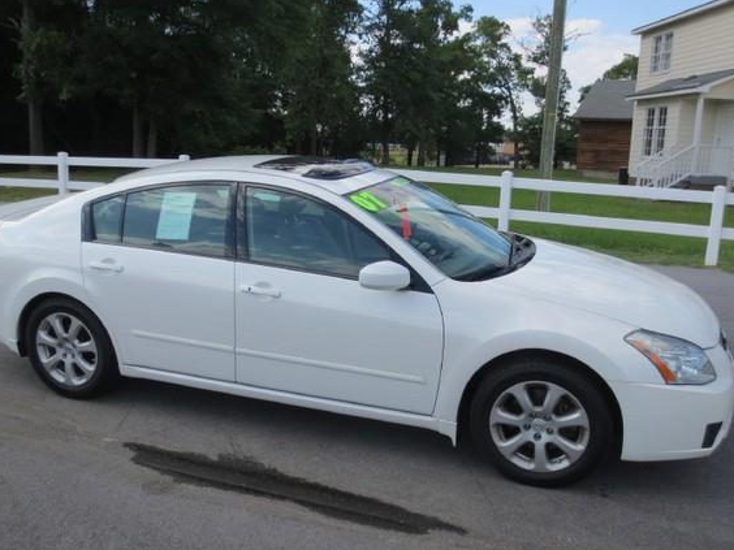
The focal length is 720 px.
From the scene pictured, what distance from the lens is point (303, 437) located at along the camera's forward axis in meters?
4.26

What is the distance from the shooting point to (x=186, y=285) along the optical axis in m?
4.23

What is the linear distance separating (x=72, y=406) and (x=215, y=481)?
4.69ft

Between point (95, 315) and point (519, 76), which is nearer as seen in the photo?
point (95, 315)

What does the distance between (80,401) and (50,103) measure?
31.6m

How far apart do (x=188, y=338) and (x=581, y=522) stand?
236cm

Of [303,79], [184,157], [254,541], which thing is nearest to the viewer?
[254,541]

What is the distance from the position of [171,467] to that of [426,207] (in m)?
2.22

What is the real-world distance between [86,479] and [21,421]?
3.11 feet

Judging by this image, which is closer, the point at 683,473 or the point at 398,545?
the point at 398,545

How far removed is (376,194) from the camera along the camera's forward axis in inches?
175

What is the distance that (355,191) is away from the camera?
4263mm

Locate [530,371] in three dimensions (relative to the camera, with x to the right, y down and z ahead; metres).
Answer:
(0.81, 0.48, 3.62)

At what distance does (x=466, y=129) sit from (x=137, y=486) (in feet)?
217

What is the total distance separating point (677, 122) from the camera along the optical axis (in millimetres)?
25241

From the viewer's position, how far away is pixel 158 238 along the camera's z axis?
4.46m

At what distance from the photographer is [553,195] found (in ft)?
80.2

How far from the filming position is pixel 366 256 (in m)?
3.97

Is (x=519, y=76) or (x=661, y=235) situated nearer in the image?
(x=661, y=235)

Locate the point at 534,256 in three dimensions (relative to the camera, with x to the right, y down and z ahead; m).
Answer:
(1.04, -0.11, 4.52)

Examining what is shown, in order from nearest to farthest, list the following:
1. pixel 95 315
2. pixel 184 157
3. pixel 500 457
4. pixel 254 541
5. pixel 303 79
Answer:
pixel 254 541 → pixel 500 457 → pixel 95 315 → pixel 184 157 → pixel 303 79

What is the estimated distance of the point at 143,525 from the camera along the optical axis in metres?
3.30

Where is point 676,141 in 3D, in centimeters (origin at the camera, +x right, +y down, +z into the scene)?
(1079, -469, 2539)
